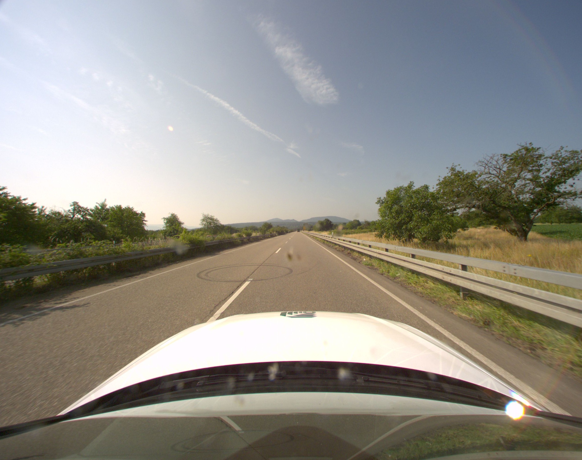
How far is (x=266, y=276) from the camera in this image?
7.27 metres

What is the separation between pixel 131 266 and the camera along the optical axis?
30.0 feet

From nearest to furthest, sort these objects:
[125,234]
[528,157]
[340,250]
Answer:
[340,250] → [528,157] → [125,234]

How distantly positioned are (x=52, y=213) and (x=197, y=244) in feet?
83.8

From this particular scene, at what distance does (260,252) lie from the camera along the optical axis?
15.2m

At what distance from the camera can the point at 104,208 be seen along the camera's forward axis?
43.2 m

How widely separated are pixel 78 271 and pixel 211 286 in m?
4.79

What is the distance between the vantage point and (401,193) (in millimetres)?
24315

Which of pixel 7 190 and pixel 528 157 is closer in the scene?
pixel 528 157

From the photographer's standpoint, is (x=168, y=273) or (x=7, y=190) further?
(x=7, y=190)

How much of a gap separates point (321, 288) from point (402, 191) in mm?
19890

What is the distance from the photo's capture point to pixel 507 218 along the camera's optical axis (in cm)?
2225

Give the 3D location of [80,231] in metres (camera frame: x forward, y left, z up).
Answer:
(26.50, 26.05, -0.35)

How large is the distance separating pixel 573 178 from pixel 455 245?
11875 millimetres

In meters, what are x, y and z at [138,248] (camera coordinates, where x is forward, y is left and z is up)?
(9.72, 7.00, -0.87)

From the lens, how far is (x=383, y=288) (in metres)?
5.61

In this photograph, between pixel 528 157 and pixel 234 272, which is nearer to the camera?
pixel 234 272

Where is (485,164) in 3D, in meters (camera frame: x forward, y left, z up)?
(22.54, -19.73, 6.50)

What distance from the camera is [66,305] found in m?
4.81

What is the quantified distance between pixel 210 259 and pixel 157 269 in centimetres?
323

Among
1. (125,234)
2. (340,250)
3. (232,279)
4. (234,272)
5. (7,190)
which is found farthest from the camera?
(125,234)

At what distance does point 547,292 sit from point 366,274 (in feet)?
15.4

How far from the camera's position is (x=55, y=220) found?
26584 millimetres
